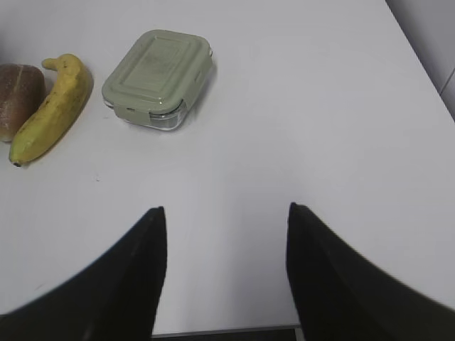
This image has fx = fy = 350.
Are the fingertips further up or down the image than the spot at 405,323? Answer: up
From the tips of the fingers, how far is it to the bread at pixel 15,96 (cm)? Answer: about 40.7 centimeters
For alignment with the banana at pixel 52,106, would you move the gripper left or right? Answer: left
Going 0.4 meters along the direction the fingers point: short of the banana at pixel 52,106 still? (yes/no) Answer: no
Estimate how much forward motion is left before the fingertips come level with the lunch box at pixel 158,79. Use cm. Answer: about 31.7 centimeters
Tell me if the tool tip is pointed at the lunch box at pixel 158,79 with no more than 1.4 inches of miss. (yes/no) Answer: no
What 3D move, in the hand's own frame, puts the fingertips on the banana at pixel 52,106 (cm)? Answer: 20.5 centimeters to the left, 4.8 centimeters down and 32.2 centimeters forward
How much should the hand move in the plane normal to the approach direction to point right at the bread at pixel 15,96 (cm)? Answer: 24.6 centimeters to the left and 3.5 centimeters down
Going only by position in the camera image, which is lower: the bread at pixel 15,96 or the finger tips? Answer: the finger tips
